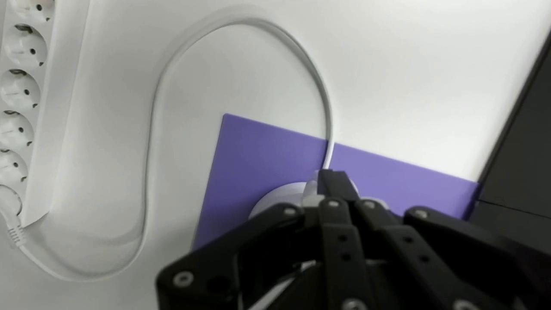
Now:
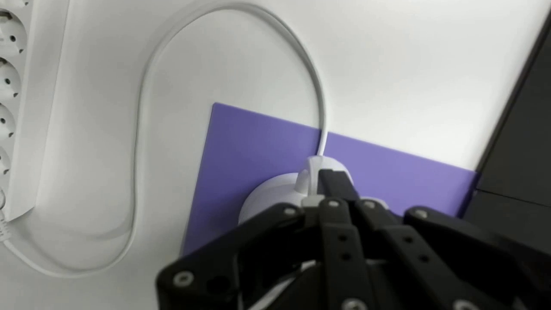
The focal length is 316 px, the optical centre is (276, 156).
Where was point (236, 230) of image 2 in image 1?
on the gripper
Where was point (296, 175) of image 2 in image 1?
[303, 184]
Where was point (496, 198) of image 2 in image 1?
[498, 208]
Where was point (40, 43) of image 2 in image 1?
[59, 56]
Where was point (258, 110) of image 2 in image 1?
[267, 121]
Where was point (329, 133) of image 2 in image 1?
[336, 144]
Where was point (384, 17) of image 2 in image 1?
[390, 33]
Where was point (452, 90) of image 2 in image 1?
[456, 103]
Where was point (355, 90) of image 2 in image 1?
[361, 102]
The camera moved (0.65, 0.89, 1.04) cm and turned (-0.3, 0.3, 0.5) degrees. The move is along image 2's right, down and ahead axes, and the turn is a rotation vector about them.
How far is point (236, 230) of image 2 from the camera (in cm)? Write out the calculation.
Match in image 1: it moves with the camera, so can't triangulate
Depth ≈ 10.8 cm
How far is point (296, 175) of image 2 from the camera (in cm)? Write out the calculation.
Match in image 1: (303, 184)
Lens distortion: small
With the camera's turn undone = (303, 184) rotated by (0.3, -0.3, -0.5) degrees = (302, 182)
Shift in y = 182 − 175 = 7 px, too small to triangulate
Depth ≈ 34.6 cm
